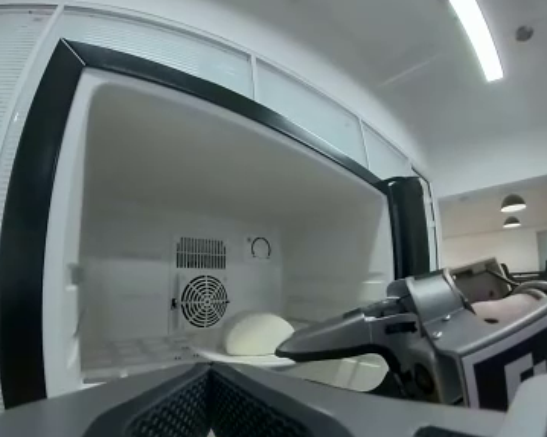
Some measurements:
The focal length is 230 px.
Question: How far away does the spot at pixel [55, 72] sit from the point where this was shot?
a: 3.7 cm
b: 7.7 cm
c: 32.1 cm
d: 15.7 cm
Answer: b: 7.7 cm

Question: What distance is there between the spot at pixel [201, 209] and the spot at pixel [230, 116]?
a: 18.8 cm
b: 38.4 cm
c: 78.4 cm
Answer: a: 18.8 cm

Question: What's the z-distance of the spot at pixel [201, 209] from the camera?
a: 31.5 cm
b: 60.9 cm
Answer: a: 31.5 cm

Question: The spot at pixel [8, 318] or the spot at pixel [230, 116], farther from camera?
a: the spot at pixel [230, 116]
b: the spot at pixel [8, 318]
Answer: a: the spot at pixel [230, 116]

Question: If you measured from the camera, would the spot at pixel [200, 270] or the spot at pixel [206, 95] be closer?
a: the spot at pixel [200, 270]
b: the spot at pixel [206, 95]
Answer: b: the spot at pixel [206, 95]

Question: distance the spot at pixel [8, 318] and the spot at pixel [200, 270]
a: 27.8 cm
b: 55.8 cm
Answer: a: 27.8 cm

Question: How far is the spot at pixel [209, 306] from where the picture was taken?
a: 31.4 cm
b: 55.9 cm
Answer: a: 31.4 cm

